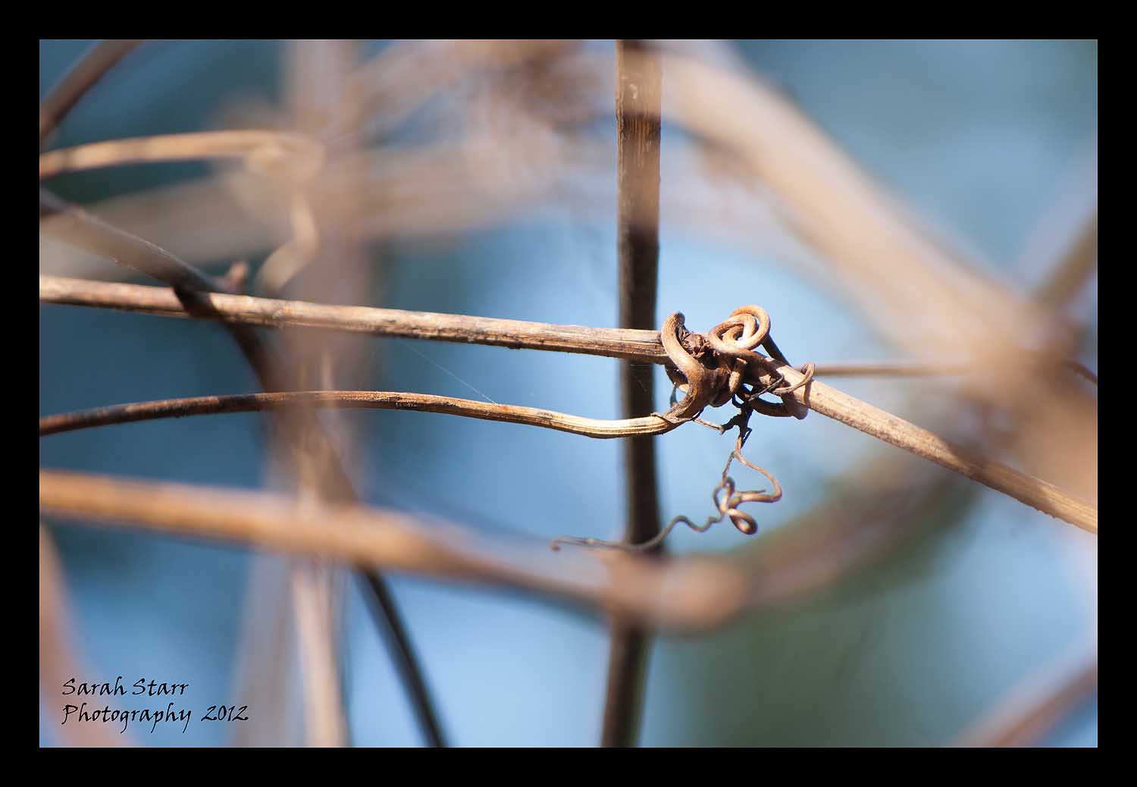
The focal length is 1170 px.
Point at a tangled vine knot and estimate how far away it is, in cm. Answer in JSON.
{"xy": [714, 388], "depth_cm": 13.0}
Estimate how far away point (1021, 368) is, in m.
0.200
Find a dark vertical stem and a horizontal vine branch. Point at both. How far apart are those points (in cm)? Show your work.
Dark vertical stem: at (634, 314), depth ≈ 14.2 cm
Horizontal vine branch: at (573, 340), depth ≈ 12.8 cm
Gap in the image plane ≈ 0.8 cm
Depth gap = 14.2 - 12.8 = 1.4 cm
Straight-line distance = sqrt(gap in the image plane^2 + depth gap^2) = sqrt(0.8^2 + 1.4^2) = 1.6 cm
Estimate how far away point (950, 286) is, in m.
0.211
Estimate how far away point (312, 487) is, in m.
0.187
